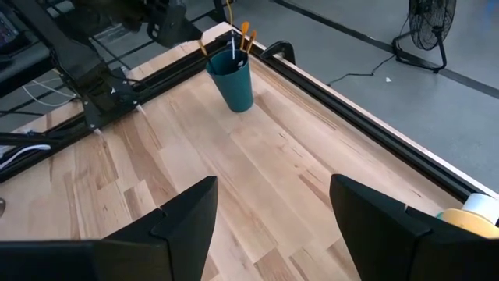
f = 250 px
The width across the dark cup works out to 66 millimeters.
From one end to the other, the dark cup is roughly 122 millimeters.
